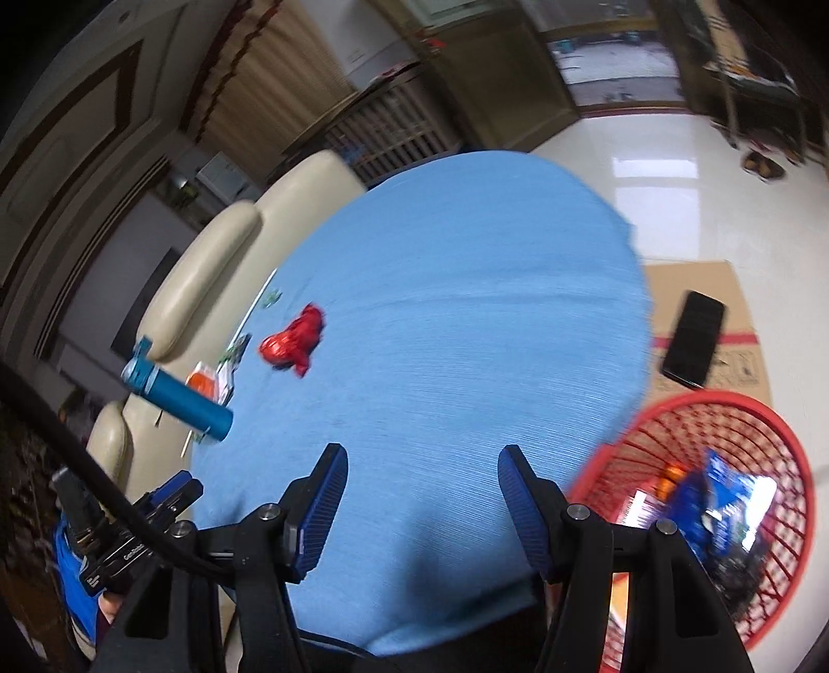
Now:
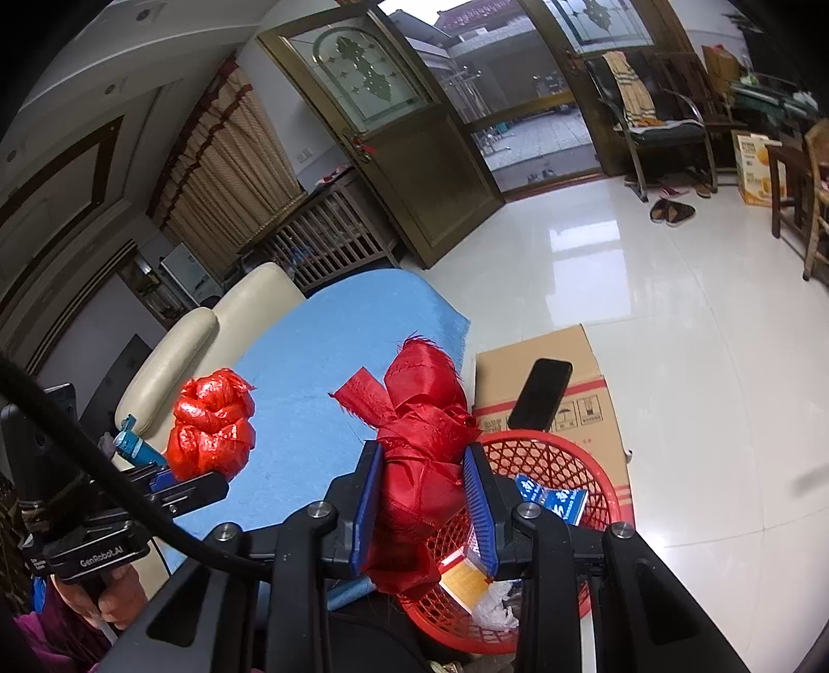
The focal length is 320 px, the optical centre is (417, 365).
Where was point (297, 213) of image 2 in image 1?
[351, 110]
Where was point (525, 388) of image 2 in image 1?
[680, 324]
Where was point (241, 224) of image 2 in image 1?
[284, 128]
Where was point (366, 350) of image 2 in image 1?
[491, 241]
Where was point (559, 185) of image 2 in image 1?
[640, 110]
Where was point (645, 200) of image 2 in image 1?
[735, 146]
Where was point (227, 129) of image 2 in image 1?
[265, 36]
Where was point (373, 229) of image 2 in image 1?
[438, 127]
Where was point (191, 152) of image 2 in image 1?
[226, 63]
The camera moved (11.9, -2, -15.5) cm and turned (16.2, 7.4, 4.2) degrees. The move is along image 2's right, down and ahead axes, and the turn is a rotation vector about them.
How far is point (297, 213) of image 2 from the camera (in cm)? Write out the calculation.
In image 1: (351, 110)
Lens distortion: too large to triangulate
Depth ≈ 212.9 cm
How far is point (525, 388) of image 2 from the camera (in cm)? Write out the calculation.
In image 1: (680, 324)
Lens distortion: too large to triangulate
Depth ≈ 52.4 cm
